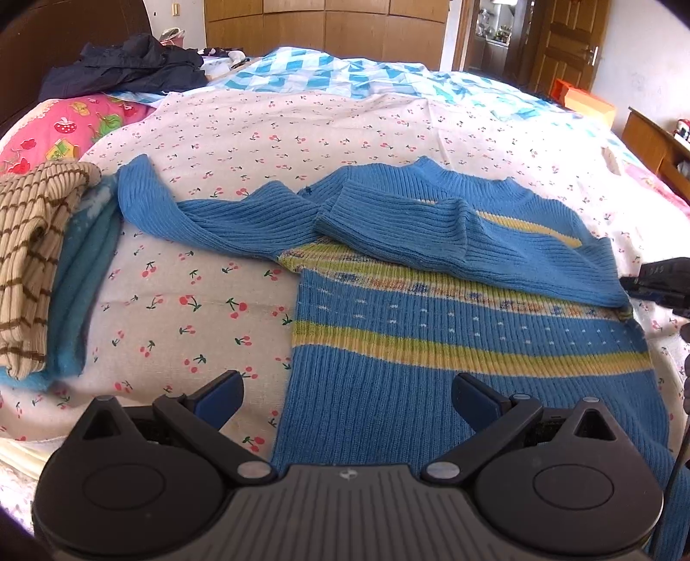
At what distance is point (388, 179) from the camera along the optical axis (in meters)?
0.33

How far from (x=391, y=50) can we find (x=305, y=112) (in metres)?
1.90

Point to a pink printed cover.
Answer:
[65,130]

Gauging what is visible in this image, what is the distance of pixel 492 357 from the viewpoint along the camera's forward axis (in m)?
0.20

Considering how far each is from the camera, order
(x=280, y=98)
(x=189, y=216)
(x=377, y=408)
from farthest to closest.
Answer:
(x=280, y=98), (x=189, y=216), (x=377, y=408)

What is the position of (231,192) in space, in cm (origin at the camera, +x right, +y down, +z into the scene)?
(-12.2, -11.4, 31.2)

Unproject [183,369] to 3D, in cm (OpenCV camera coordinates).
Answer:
(-10.0, 4.2, 17.5)

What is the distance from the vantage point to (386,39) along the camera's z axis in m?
1.64

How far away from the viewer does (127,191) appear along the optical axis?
0.890ft

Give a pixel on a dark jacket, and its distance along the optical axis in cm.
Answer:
[130,65], 45.0 cm

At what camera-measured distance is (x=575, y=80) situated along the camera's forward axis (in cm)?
160.5

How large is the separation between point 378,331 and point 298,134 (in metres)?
0.34

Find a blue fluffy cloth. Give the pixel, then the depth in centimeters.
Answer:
(86, 276), 21.3 centimeters

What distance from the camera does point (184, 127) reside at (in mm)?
435

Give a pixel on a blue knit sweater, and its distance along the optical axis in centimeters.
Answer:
[453,341], 21.1 centimeters

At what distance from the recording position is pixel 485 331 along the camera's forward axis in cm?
21.8

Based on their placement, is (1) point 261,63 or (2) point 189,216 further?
(1) point 261,63

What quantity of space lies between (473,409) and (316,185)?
0.27 meters

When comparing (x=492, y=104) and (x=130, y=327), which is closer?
(x=130, y=327)

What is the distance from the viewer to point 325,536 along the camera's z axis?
43 millimetres

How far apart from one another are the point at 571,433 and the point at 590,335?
0.22m
